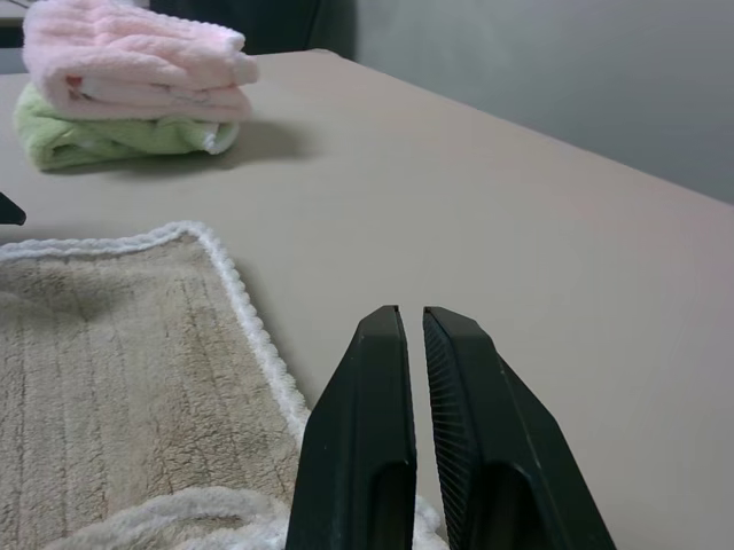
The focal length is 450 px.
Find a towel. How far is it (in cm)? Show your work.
Location: (98, 56)
Endpoints: (22, 58), (255, 62)
Size in the image = √((255 − 22)² + (62 − 58)²) = 233 px
Physical size ≈ 15.4 cm
Distance from the camera = focal length × physical size / size in the image = 450 × 15.4 / 233 = 29.7 cm
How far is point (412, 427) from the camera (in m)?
0.061
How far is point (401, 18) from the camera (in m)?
0.841
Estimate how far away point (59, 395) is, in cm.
16.6
